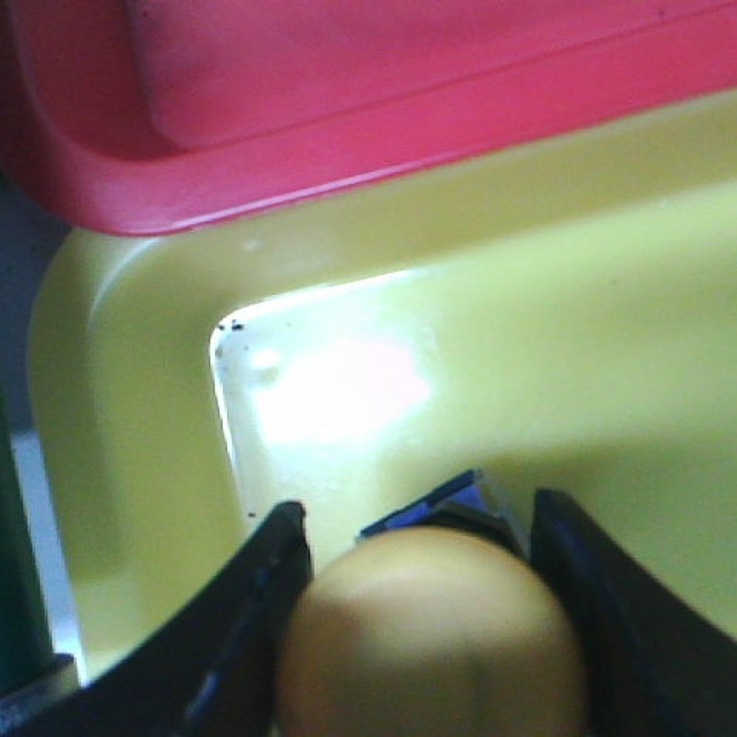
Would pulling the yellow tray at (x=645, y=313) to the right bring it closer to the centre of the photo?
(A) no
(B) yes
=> (A)
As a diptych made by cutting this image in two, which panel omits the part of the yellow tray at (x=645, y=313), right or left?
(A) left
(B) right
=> (A)
